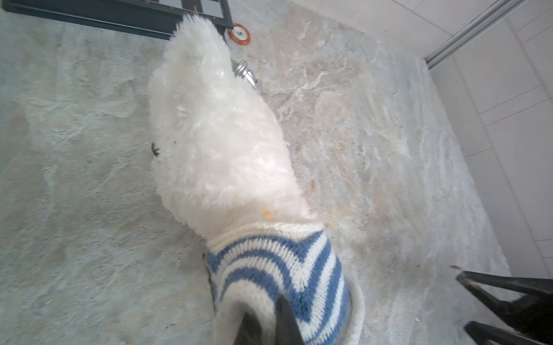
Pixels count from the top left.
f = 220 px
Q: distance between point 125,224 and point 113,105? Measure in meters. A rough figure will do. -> 0.13 meters
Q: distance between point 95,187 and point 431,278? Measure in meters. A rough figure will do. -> 0.53 meters
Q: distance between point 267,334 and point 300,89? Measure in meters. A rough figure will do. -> 0.39 meters
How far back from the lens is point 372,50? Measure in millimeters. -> 578 millimeters
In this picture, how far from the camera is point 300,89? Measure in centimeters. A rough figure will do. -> 40 centimeters
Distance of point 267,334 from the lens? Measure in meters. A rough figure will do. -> 0.07 meters
